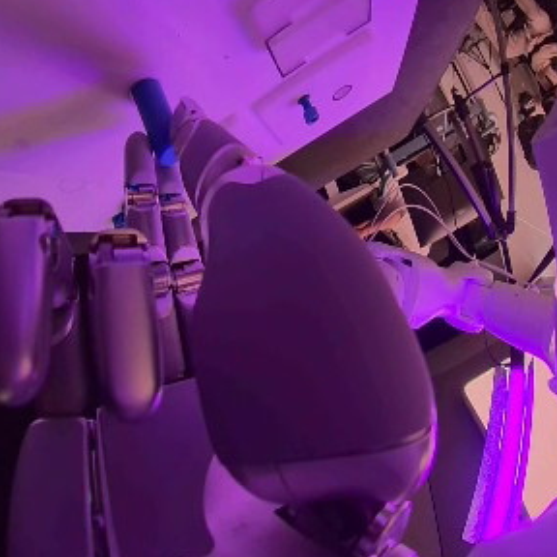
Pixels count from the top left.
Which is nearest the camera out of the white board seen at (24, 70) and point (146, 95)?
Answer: From the camera's viewpoint, the closer of the white board seen at (24, 70) and point (146, 95) is the white board seen at (24, 70).
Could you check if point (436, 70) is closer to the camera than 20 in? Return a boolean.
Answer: true
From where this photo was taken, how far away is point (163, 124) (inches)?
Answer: The picture puts point (163, 124) at a depth of 4.3 in.
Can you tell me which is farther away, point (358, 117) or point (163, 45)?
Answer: In this photo, of point (358, 117) and point (163, 45), the more distant one is point (358, 117).
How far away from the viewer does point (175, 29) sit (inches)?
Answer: In this image, the depth of point (175, 29) is roughly 3.7 in.
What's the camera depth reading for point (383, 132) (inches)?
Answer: Point (383, 132) lies at roughly 19.6 in from the camera.
